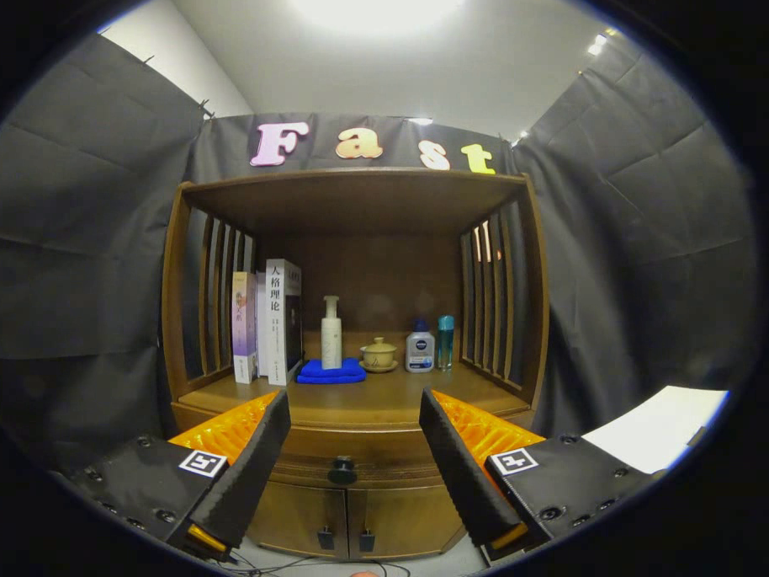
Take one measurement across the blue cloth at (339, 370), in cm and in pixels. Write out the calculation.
Actual size ≈ 12.4 cm
Edges: (299, 372), (363, 369)
Size in pixels = sqrt((363 - 299)^2 + (372 - 369)^2) = 64 px
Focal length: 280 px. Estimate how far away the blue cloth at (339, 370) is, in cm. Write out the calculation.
Depth = focal length * actual size / size in pixels = 280 * 12.4 / 64 = 54.2 cm
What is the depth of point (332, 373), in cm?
50.5
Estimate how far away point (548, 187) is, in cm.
110.7
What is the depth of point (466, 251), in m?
0.63
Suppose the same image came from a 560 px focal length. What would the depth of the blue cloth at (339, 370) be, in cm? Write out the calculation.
Depth = focal length * actual size / size in pixels = 560 * 12.4 / 64 = 108.5 cm
